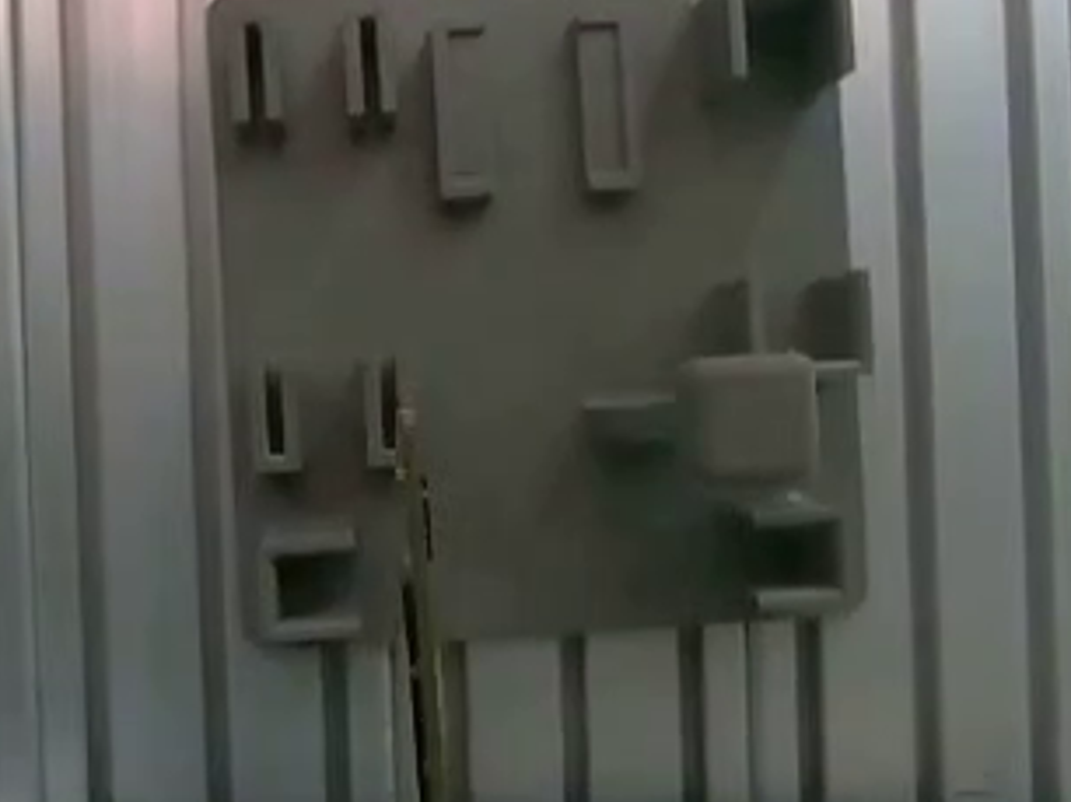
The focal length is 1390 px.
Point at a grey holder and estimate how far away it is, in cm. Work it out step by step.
Location: (533, 208)
Edge pixels: (227, 321), (867, 288)
Apparent size = √((867 − 227)² + (321 − 288)²) = 641 px
Actual size ≈ 20.1 cm
Distance from the camera = focal length × actual size / apparent size = 1390 × 20.1 / 641 = 43.6 cm
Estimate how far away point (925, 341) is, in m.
0.464
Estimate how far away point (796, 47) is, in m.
0.454
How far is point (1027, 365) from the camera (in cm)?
46.4
